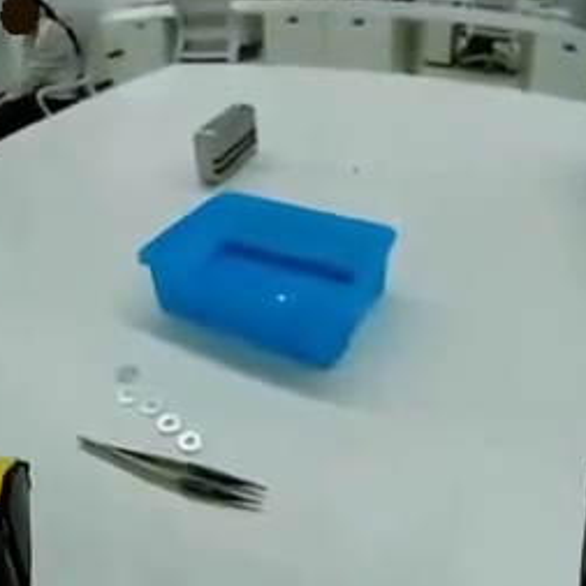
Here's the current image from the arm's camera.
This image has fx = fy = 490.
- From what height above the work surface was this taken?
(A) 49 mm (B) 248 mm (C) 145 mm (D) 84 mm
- (B)
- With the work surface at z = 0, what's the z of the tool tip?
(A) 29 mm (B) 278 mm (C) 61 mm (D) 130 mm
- (D)
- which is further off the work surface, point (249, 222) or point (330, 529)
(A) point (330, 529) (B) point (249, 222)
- (B)
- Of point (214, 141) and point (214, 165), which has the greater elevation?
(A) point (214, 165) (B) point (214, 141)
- (B)
